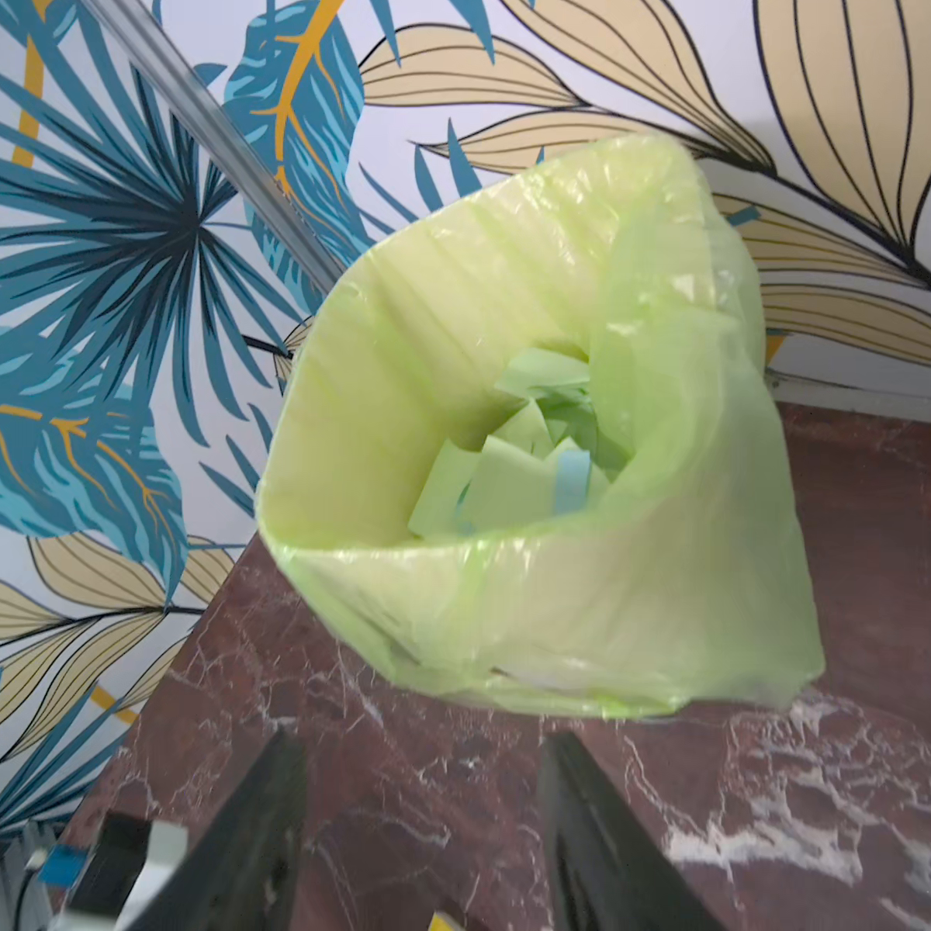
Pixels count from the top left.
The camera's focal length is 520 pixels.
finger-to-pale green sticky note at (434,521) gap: 25 cm
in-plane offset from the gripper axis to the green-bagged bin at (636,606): 7 cm right and 3 cm down
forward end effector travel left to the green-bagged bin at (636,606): 7 cm
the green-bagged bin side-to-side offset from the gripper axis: 7 cm right
